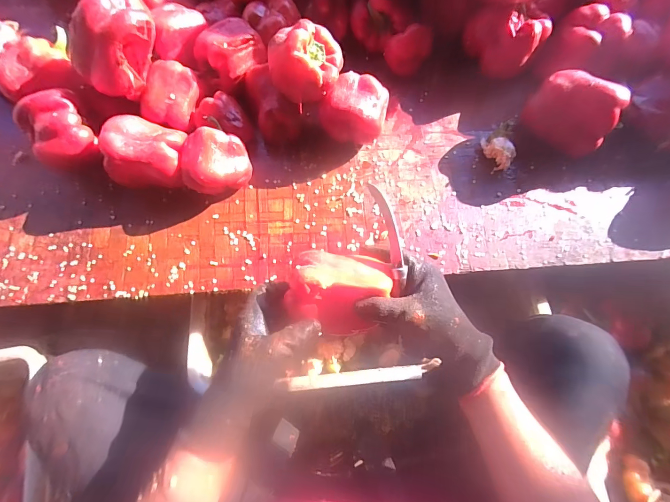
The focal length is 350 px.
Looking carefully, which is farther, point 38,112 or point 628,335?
point 628,335

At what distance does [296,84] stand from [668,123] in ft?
1.599

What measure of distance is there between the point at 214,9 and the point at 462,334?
56.1 cm

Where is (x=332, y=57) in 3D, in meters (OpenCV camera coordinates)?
(-0.003, -0.240, 0.430)

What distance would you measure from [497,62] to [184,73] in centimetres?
43.5

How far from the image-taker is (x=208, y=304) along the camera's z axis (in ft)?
1.704

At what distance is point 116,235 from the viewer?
0.468 meters

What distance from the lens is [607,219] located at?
464 mm

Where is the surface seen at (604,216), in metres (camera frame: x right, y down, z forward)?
(0.363, -0.046, 0.466)

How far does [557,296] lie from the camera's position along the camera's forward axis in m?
0.643

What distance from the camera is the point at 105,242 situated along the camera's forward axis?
46.5cm

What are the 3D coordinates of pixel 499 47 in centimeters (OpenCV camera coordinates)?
(23.0, -28.6, 48.5)

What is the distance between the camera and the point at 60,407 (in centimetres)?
34.3

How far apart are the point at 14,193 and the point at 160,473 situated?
0.452 metres

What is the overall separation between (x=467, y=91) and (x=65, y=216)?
60.5cm

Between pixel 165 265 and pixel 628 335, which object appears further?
pixel 628 335

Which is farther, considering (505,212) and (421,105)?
(421,105)

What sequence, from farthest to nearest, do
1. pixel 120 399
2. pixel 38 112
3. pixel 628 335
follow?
1. pixel 628 335
2. pixel 38 112
3. pixel 120 399

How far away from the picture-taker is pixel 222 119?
459 mm

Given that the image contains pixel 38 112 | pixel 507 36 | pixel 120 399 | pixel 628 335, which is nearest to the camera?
pixel 120 399

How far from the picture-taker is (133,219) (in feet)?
1.559

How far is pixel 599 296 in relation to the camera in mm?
606

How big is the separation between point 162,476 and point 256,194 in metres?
0.332
